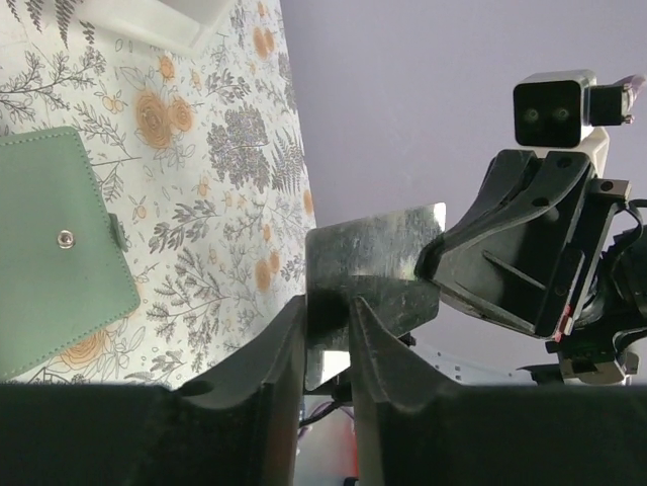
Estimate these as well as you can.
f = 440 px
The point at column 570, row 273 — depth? About 8.7 inches.
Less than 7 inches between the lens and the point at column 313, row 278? Yep.
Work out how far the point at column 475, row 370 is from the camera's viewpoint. About 19.7 inches.
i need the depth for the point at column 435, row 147 About 28.1 inches.
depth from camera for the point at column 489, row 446 About 1.2 inches.
